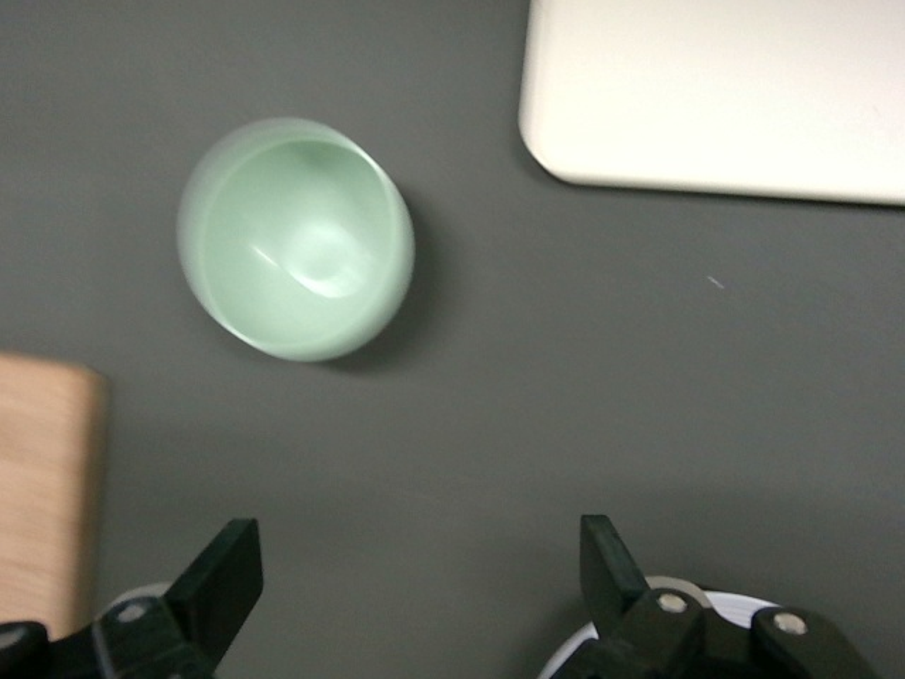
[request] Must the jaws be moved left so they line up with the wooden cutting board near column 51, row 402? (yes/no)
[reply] Yes
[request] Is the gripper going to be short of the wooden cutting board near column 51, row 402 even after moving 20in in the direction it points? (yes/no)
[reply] No
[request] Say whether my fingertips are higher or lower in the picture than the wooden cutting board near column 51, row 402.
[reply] Lower
